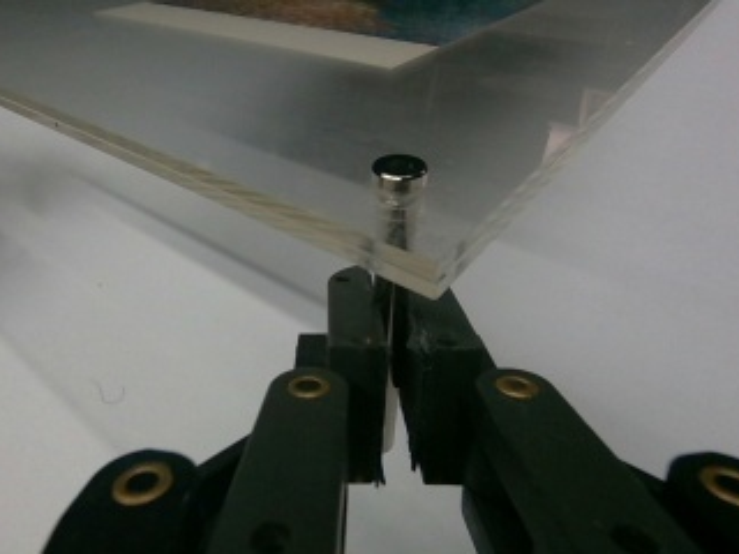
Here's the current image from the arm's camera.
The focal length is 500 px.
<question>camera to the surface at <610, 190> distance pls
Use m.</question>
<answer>0.200 meters.</answer>
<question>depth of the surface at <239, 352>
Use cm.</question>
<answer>17.3 centimeters.</answer>
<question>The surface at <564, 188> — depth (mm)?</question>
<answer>203 millimeters.</answer>
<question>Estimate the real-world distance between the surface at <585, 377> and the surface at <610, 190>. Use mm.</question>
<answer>84 millimeters.</answer>
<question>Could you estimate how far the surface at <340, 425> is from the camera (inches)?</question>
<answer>2.4 inches.</answer>
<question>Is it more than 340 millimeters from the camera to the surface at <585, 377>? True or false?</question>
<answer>False.</answer>
